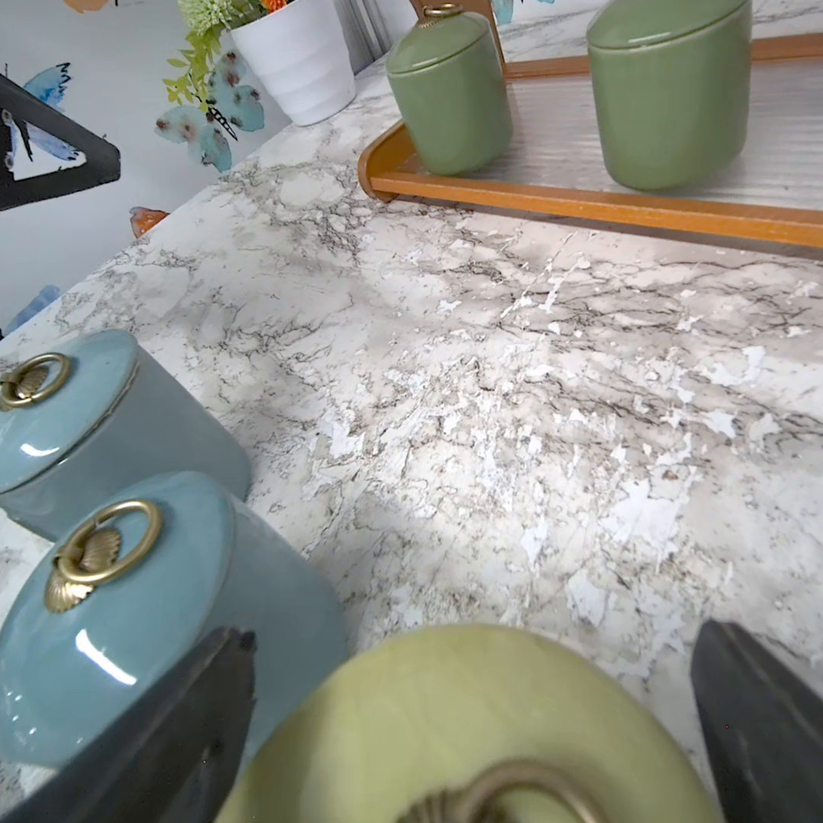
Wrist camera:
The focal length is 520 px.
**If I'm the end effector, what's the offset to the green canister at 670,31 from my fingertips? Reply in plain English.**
8.3 centimeters right, 10.9 centimeters up and 19.8 centimeters forward to reach the green canister at 670,31.

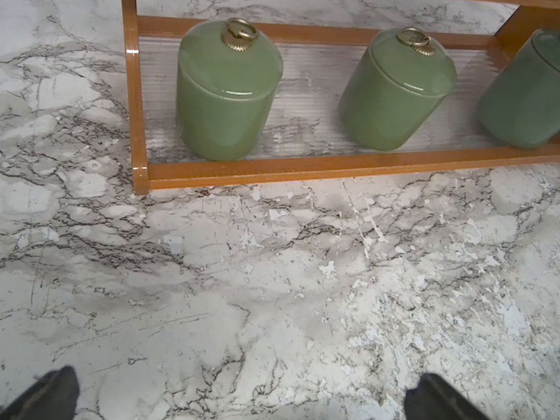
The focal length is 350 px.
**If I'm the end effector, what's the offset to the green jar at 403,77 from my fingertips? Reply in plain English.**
12.7 centimeters right, 3.4 centimeters up and 21.6 centimeters forward to reach the green jar at 403,77.

